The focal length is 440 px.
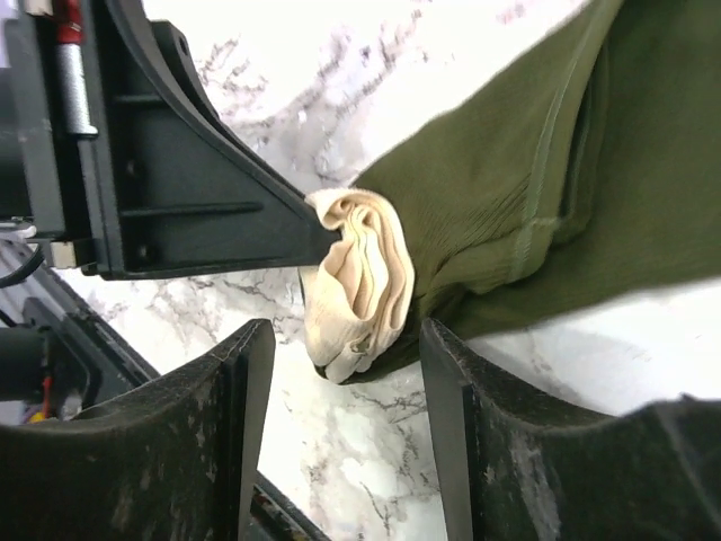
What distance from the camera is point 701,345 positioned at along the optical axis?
118 mm

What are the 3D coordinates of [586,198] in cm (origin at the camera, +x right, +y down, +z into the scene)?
(6.8, -2.3, 13.5)

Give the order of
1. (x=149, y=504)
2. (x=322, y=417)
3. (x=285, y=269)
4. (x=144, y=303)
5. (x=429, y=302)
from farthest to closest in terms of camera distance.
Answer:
(x=144, y=303) > (x=285, y=269) > (x=322, y=417) > (x=429, y=302) > (x=149, y=504)

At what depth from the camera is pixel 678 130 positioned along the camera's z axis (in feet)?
0.413

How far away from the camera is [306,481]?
0.196m

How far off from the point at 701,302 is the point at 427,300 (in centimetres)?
7.7

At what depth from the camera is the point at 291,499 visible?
200mm

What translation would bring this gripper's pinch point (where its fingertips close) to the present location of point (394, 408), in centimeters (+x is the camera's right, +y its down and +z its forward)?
(1.8, 3.4, 2.5)

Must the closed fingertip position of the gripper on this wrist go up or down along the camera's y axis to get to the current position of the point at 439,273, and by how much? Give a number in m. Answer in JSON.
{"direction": "up", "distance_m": 0.020}

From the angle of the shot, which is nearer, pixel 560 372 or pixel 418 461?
pixel 560 372

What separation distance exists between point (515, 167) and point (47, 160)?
0.490 ft

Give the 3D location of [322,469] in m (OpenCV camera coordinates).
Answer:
(-0.018, 0.085, 0.191)

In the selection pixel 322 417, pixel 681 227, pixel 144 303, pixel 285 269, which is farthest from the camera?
pixel 144 303

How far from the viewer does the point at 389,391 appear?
0.176m

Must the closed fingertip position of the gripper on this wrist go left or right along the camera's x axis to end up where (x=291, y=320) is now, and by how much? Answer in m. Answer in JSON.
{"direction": "left", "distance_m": 0.030}

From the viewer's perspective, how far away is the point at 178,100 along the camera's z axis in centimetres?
15.0

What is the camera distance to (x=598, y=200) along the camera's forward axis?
0.136m

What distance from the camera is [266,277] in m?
0.234

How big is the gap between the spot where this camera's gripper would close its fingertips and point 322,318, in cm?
1.1

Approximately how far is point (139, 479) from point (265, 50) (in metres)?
0.266

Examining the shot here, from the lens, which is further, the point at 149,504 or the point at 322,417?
the point at 322,417

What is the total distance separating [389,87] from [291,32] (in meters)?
0.093

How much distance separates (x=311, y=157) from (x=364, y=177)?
5.8cm

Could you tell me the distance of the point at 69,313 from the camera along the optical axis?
1.299 ft

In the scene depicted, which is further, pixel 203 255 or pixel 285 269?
pixel 285 269

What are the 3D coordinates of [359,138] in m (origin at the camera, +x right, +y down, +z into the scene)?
(-0.002, -0.064, 0.208)

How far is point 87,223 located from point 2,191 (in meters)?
0.035
